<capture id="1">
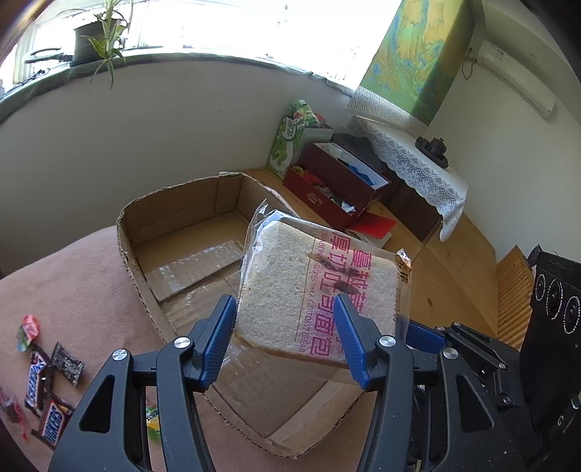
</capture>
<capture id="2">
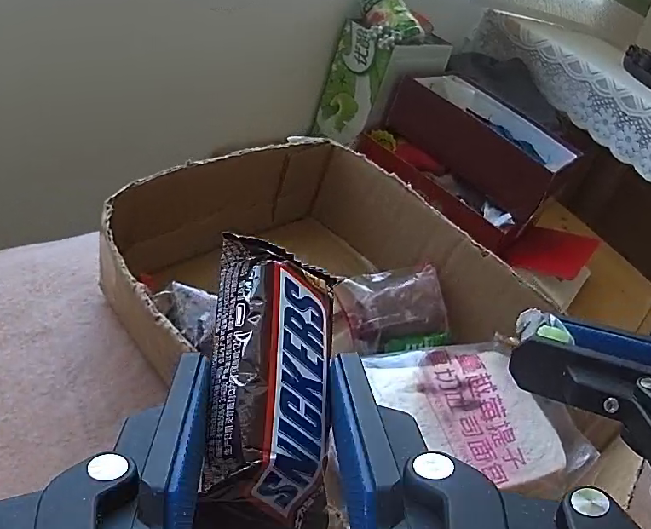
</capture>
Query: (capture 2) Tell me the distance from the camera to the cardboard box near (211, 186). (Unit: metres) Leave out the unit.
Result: 0.282
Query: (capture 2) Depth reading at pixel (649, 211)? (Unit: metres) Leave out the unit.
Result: 1.243
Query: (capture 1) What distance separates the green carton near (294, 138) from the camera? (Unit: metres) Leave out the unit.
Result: 0.763
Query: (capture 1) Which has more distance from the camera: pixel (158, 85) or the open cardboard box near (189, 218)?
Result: pixel (158, 85)
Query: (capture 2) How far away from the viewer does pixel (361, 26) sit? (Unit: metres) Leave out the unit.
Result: 0.828
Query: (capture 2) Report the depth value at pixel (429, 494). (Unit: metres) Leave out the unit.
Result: 0.077
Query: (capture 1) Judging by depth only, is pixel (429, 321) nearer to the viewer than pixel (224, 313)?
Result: No.
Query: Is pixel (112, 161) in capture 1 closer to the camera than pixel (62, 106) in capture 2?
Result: Yes.
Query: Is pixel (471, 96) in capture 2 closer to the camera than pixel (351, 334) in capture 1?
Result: No.
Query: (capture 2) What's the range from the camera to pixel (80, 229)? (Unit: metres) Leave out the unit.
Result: 0.768
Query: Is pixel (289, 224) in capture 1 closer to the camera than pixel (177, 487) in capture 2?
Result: No.
